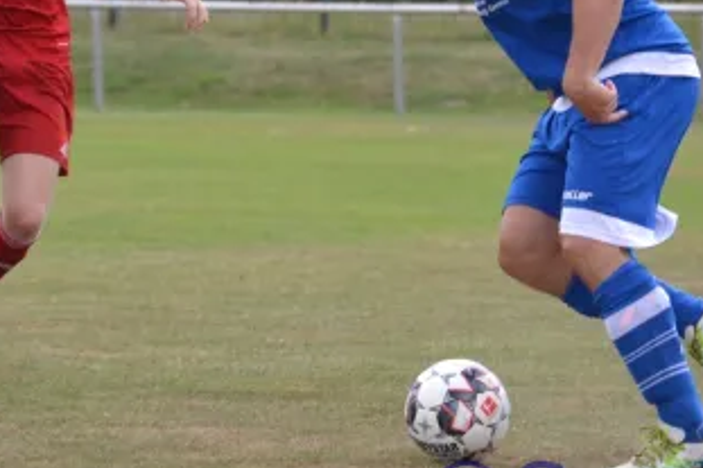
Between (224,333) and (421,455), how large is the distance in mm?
4450

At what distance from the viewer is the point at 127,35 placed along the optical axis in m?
44.3

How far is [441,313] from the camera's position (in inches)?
648

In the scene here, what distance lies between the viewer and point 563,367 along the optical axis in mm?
13984

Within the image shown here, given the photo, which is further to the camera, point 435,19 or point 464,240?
point 435,19

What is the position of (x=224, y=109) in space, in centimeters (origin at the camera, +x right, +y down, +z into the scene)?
(-122, -119, 4172)

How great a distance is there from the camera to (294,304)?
1699 cm

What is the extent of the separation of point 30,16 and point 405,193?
12396mm

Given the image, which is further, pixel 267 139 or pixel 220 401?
pixel 267 139

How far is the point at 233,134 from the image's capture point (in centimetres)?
3457

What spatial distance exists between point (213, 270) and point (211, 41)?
2567 centimetres

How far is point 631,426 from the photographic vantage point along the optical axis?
11775 millimetres

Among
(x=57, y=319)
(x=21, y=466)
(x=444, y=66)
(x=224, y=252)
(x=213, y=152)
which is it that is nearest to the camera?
(x=21, y=466)

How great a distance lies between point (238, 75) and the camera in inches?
1709

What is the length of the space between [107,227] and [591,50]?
1263 cm

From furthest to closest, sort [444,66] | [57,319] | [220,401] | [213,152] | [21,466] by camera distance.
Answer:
[444,66]
[213,152]
[57,319]
[220,401]
[21,466]

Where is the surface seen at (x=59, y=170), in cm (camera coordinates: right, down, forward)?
(-94, -20, 1402)

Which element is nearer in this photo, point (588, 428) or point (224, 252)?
point (588, 428)

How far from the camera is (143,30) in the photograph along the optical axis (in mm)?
44472

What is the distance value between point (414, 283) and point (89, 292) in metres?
1.47

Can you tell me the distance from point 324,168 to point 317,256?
890 centimetres

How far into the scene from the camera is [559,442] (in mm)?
11319

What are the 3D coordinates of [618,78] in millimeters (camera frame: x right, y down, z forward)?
(643, -376, 10475)
